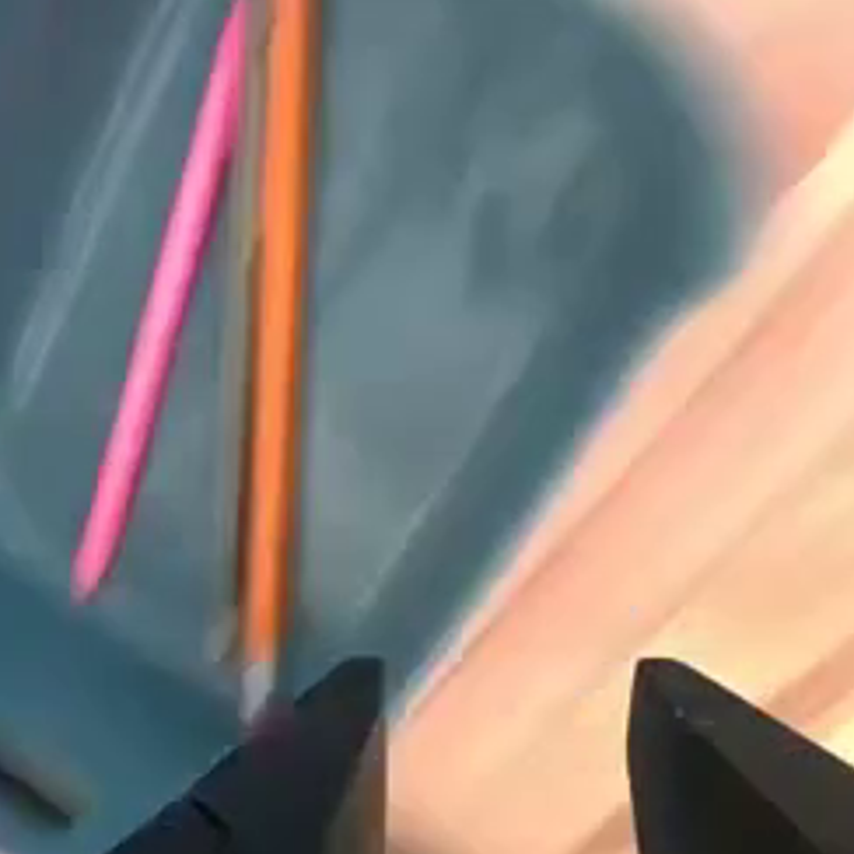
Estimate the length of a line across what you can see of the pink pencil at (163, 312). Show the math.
Physical span ≈ 15.1 cm
Edge pixels: (86, 598), (248, 4)
Span in the image = √((248 − 86)² + (598 − 4)²) = 616 px
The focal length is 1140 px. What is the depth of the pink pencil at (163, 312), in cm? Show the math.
Distance = focal length × physical span ÷ span in the image = 1140 × 15.1 ÷ 616 = 27.9 cm
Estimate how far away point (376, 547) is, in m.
0.277
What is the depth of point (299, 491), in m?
0.276
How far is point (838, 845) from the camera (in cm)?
6.7
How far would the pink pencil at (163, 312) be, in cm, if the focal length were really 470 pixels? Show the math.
Distance = focal length × physical span ÷ span in the image = 470 × 15.1 ÷ 616 = 11.5 cm
